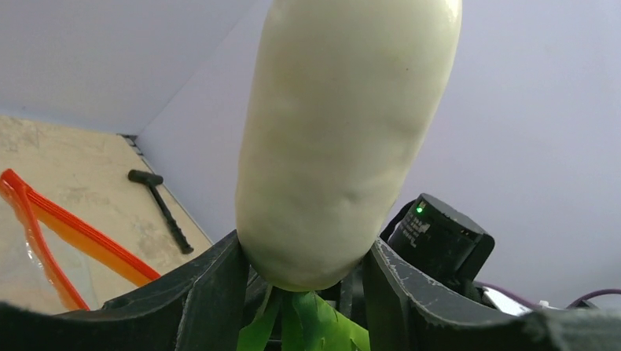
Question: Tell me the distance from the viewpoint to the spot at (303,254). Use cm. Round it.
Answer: Around 11 cm.

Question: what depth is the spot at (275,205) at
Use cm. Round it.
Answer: Roughly 10 cm from the viewpoint.

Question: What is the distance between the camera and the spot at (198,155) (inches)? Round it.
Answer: Around 32 in.

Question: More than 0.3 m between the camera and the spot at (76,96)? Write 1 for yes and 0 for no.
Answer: 1

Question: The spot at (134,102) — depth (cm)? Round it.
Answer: Looks like 76 cm.

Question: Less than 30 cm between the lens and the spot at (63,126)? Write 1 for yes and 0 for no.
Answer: 0

